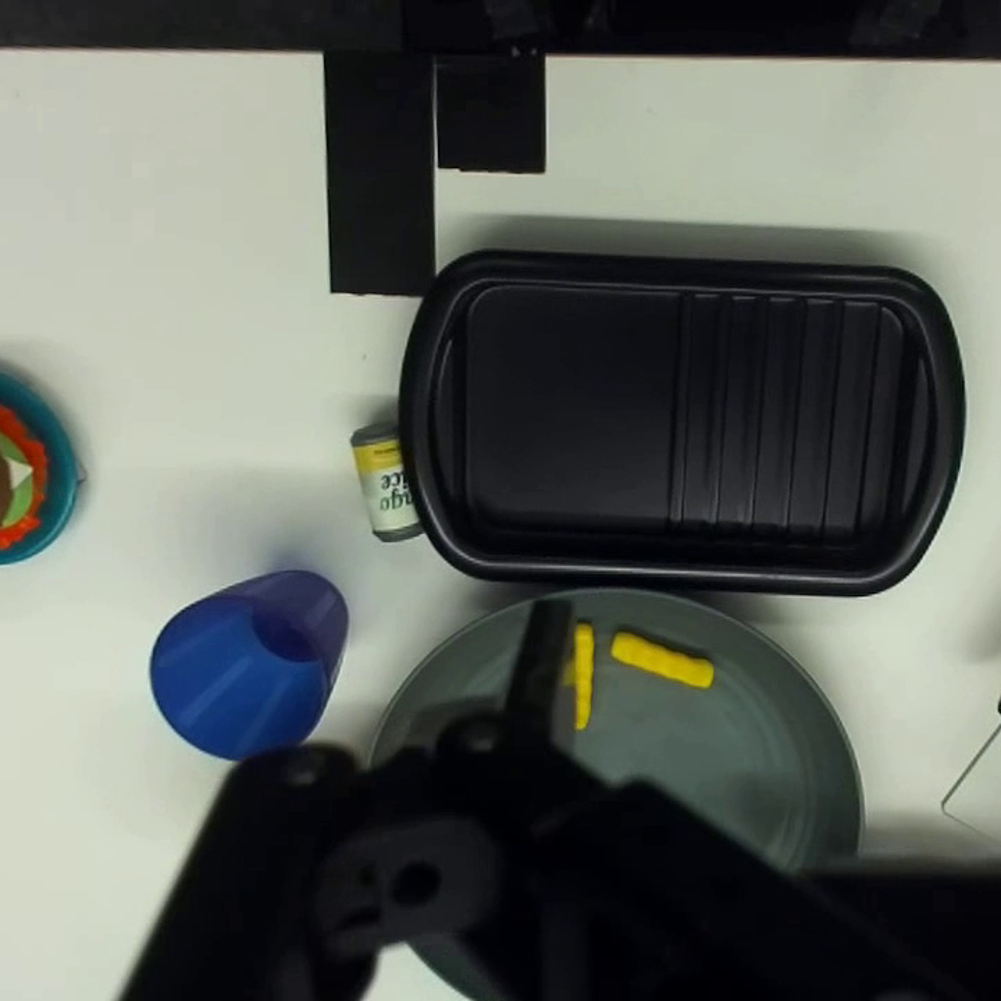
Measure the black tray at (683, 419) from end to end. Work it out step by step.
Physical span ≈ 26.0 cm
Opposite edges: (400, 410), (961, 435)
Span in pixels = √((961 - 400)² + (435 - 410)²) = 562 px
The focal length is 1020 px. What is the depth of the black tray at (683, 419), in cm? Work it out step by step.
Distance from the camera = focal length × physical span / span in pixels = 1020 × 26.0 / 562 = 47.2 cm
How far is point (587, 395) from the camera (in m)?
0.50
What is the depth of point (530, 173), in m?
0.47
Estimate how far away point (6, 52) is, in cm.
46.3
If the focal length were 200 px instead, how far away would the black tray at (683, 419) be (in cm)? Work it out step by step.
Distance from the camera = focal length × physical span / span in pixels = 200 × 26.0 / 562 = 9.3 cm
